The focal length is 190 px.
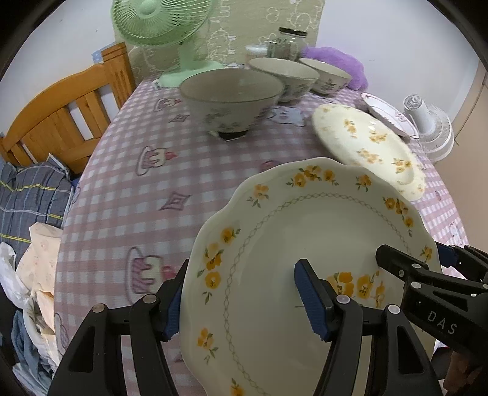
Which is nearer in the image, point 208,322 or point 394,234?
point 208,322

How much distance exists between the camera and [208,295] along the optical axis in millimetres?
92

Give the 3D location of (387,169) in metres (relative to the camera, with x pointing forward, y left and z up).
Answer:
(0.221, -0.216, 0.067)

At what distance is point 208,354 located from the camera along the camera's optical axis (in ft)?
0.248

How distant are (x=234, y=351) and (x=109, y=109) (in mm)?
723

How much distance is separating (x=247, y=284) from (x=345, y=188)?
0.352ft

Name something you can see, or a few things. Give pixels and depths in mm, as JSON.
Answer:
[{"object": "pink checked tablecloth", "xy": [128, 188], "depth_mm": 184}]

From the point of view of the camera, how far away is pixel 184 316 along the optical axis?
0.077 metres

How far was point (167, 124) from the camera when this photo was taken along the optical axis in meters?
0.246

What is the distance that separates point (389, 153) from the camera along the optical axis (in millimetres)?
238

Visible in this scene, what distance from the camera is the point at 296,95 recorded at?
0.841ft

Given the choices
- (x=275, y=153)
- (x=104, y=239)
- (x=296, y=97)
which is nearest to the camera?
(x=104, y=239)

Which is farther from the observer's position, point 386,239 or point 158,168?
point 158,168

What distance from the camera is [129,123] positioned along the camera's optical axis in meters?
0.251

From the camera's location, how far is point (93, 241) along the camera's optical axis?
150mm

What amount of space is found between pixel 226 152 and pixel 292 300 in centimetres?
17.7

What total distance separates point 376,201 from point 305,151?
0.123 m

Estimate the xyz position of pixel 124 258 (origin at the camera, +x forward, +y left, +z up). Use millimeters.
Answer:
(146, 115, -44)
